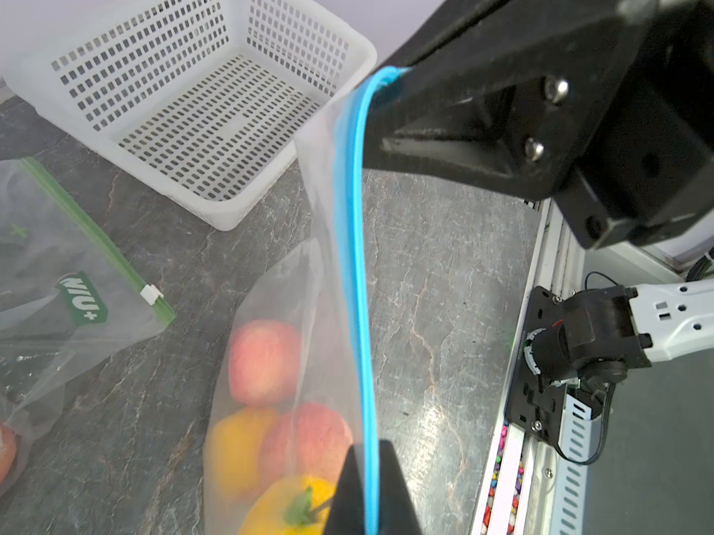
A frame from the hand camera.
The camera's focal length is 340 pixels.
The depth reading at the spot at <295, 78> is 548 millimetres.
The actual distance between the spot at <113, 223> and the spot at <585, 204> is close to 458 millimetres.
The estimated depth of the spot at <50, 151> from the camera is 413 millimetres.
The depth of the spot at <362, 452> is 83 millimetres.
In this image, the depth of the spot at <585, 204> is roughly 99 millimetres.
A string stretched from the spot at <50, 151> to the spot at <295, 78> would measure 338 millimetres.
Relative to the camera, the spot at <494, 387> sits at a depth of 428 millimetres.
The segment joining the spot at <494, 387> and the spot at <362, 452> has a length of 399 millimetres.
